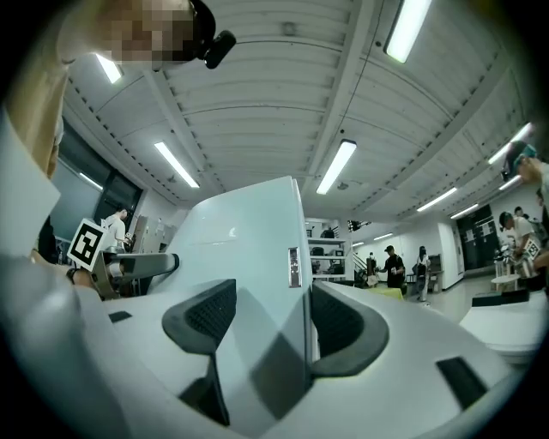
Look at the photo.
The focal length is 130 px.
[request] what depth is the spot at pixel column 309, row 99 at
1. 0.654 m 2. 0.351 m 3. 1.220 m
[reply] 3. 1.220 m
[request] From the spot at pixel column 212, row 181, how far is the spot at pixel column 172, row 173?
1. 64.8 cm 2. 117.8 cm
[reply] 2. 117.8 cm
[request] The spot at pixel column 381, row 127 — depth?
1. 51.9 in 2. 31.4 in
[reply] 1. 51.9 in
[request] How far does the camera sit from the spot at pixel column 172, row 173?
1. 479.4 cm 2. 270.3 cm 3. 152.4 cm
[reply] 2. 270.3 cm
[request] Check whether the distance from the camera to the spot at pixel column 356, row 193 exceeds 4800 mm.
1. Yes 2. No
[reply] 2. No
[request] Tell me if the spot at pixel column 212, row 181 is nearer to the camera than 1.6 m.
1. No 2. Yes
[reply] 1. No
